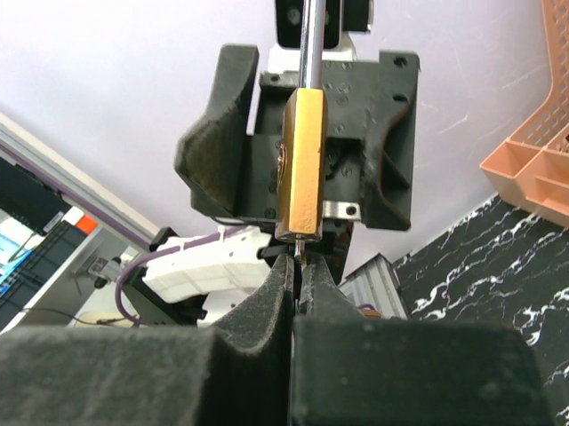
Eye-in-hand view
1. Going by depth from the camera, is the surface at <185, 56> the nearer one relative to the surface at <248, 315>?
1. No
2. Yes
1
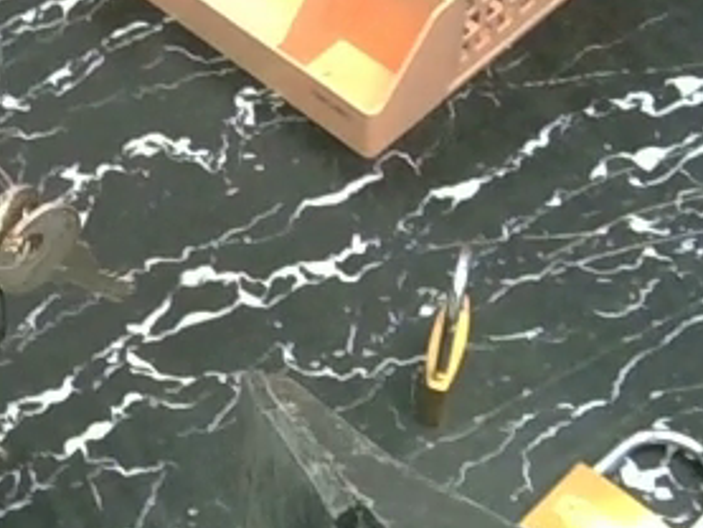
2. Going by depth from the camera, is the surface at <478, 178> the nearer one relative to the surface at <181, 511>?
1. No
2. Yes
1
